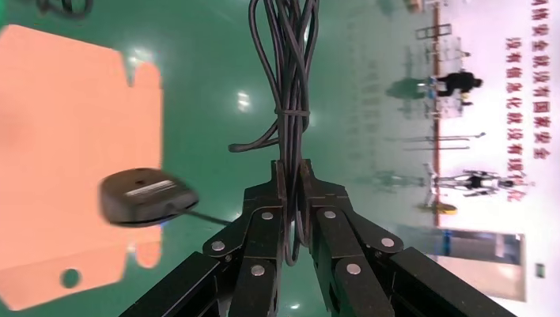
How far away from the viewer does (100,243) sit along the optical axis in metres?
0.468

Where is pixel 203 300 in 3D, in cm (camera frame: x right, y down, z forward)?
(-2.0, 3.7, 8.9)

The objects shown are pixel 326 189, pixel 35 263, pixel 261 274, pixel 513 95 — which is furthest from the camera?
pixel 513 95

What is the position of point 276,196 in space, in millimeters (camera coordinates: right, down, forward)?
(-1, 14, 131)

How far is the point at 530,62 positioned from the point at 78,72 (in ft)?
15.399

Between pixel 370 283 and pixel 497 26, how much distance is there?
4940 mm

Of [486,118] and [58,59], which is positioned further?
[486,118]

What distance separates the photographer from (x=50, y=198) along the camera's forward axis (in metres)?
0.412

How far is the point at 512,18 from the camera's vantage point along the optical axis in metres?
3.987

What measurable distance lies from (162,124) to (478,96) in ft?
14.609

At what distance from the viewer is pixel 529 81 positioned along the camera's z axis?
3898 mm

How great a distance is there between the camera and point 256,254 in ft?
0.317

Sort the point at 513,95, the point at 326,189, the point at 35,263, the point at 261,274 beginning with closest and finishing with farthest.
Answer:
the point at 261,274 < the point at 326,189 < the point at 35,263 < the point at 513,95

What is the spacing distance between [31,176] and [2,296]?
13.9cm

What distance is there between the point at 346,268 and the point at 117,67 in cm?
51.7

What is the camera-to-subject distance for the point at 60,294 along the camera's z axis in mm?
428

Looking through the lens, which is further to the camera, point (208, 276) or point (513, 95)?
point (513, 95)

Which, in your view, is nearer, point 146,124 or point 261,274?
point 261,274

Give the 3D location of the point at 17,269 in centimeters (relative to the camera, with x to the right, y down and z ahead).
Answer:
(-30.5, 12.9, 38.4)

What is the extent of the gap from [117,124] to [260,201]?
1.442 feet

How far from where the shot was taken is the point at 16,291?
1.265 feet

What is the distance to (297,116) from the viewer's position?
0.141 metres

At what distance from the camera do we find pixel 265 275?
0.289ft
